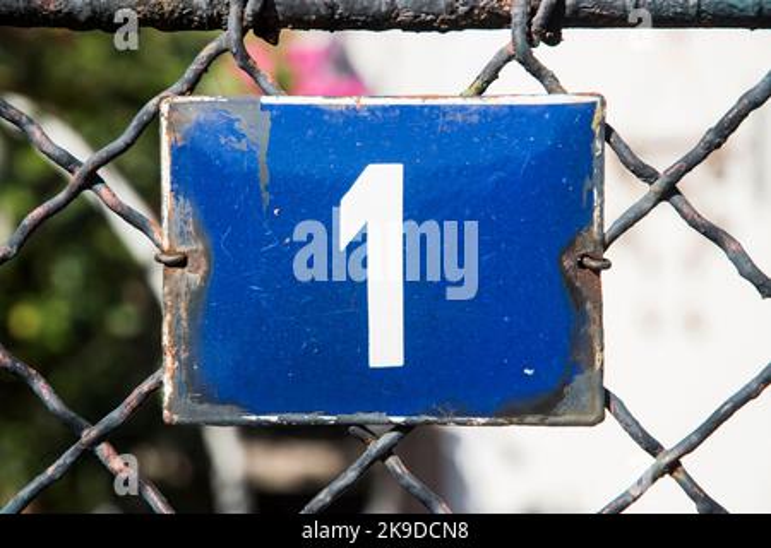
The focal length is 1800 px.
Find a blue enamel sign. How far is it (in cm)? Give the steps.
Location: (382, 261)
Endpoints: (167, 268), (598, 254)
Apparent size = √((598 - 167)² + (268 - 254)²) = 431 px
Actual size ≈ 12.3 cm
Depth = focal length × actual size / apparent size = 1800 × 12.3 / 431 = 51.4 cm
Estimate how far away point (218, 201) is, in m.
0.516
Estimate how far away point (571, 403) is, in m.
0.517
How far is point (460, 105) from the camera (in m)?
0.510
